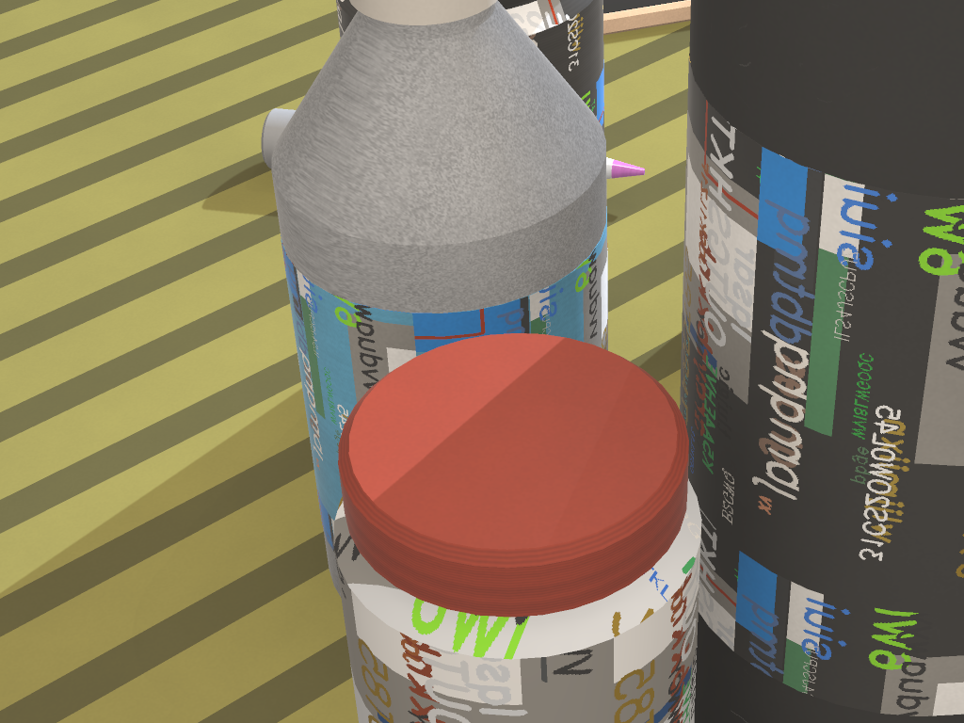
- the surface at (514, 175) depth (from camera): 339 mm.
- the jar at (519, 539) to the surface at (750, 595) dist: 74 mm.
- farther target (the surface at (750, 595), the jar at (519, 539)): The surface at (750, 595).
- depth of the surface at (457, 455): 295 mm.
- direct distance the surface at (457, 455)–the surface at (824, 584): 74 mm.
